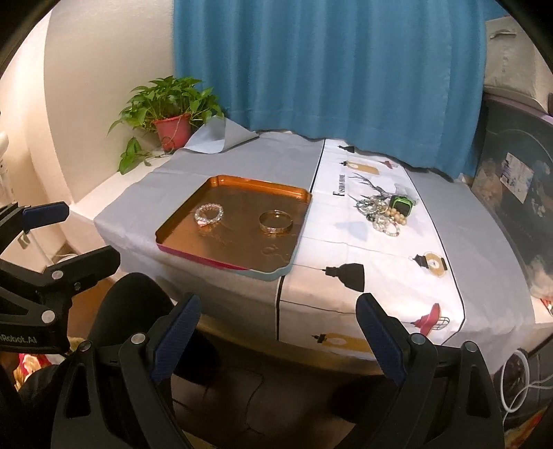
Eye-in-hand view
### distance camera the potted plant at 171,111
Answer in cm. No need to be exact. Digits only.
61

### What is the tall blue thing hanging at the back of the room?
A blue curtain.

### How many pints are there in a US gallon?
There are eight pints in a US gallon.

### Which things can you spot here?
I can see a table with a printed cloth, a brown tray with two rings, a potted plant, a pile of small items, a curtain and black gripper parts.

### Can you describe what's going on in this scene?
A robot's gripper with black jaws is facing a table covered in grey and white cloth, with a brown tray holding two ring-shaped items on it. A leafy plant sits at the far left corner, and a cluster of small items lies toward the right. A long curtain hangs behind the table.

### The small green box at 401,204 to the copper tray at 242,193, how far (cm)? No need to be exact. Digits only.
36

